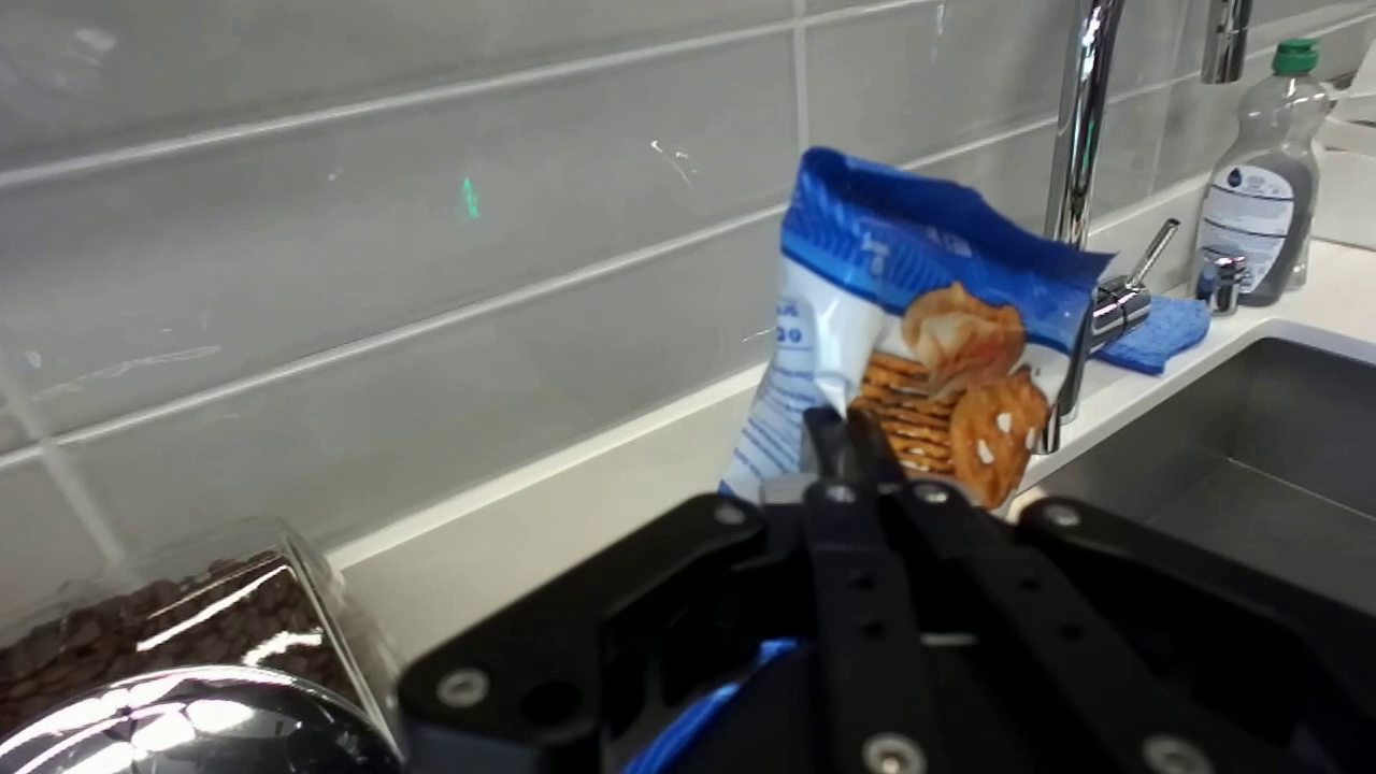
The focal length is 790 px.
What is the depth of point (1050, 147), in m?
0.619
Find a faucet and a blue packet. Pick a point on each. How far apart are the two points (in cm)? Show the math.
Faucet: at (1072, 181), depth ≈ 57.3 cm
Blue packet: at (933, 302), depth ≈ 16.7 cm
Offset in the image plane ≈ 26.1 cm
Depth offset = 57.3 − 16.7 = 40.6 cm
Distance = √(offset in the image plane² + depth offset²) = √(26.1² + 40.6²) = 48.3 cm
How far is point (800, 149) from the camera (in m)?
0.488
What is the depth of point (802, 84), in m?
0.471
